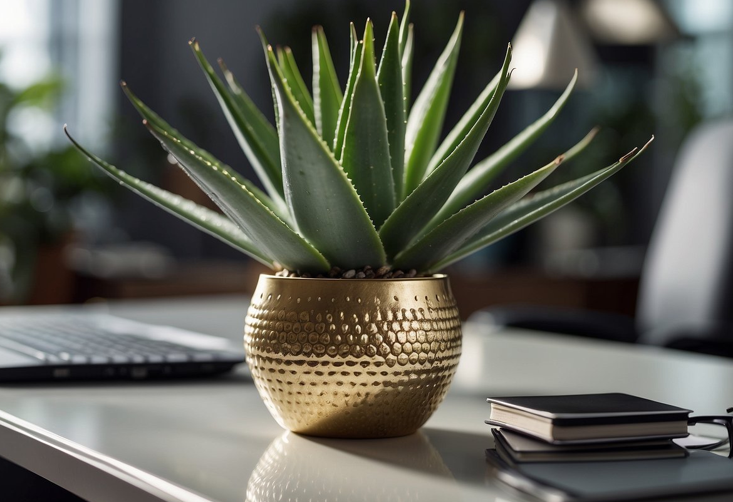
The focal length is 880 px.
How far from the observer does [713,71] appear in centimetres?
581

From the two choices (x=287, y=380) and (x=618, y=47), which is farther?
(x=618, y=47)

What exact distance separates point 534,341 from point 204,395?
600mm

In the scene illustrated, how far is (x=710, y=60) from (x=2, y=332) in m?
5.64

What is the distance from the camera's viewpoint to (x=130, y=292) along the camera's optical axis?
148 inches

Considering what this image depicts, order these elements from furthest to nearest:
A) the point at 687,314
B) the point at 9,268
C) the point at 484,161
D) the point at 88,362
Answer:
1. the point at 9,268
2. the point at 687,314
3. the point at 88,362
4. the point at 484,161

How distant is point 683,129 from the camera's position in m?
5.40

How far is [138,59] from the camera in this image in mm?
6003

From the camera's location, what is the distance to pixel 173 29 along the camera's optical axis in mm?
6080

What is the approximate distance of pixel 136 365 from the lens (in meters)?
0.83

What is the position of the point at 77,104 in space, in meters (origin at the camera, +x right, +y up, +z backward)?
(-1.93, 0.98, -5.90)

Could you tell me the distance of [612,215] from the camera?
17.8 ft

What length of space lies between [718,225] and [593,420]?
1624mm

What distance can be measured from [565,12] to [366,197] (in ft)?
9.51

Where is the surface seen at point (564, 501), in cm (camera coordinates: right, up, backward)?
(9, -12, -41)

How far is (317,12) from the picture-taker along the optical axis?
5565mm

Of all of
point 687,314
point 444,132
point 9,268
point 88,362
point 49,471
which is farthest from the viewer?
point 444,132

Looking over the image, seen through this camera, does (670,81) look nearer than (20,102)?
No

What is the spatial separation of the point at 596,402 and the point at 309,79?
4.86 metres

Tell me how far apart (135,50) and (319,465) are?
19.3 feet

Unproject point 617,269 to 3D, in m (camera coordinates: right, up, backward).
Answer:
(1.16, -0.09, -4.07)

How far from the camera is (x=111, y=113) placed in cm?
556

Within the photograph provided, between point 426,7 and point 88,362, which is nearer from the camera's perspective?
point 88,362
